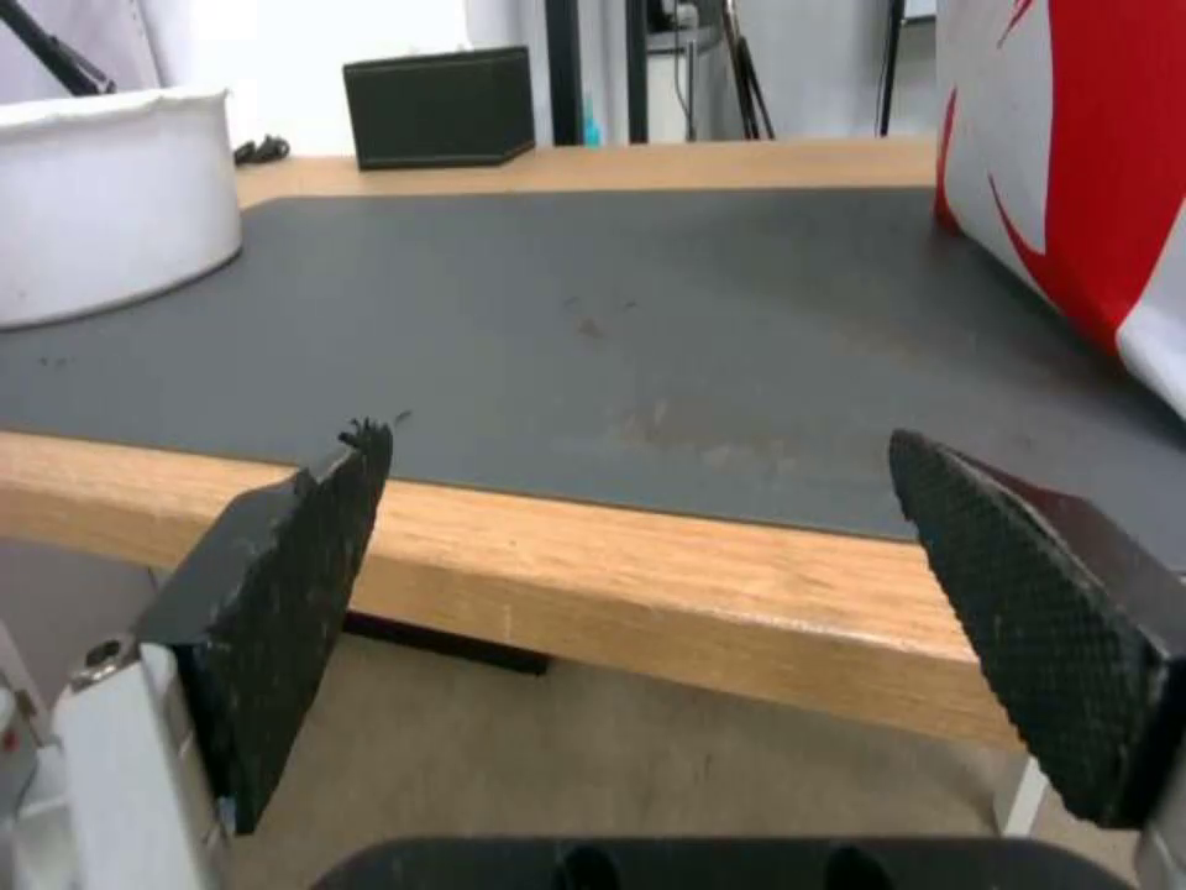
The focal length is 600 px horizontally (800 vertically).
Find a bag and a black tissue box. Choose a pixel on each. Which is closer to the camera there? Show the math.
Bag: at (1060, 90), depth ≈ 22.6 cm
Black tissue box: at (455, 109), depth ≈ 71.1 cm
Depths: 22.6 < 71.1
Closer to the camera: bag
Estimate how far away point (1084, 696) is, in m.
0.077
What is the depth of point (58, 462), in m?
0.265
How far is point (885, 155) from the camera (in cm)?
58.9
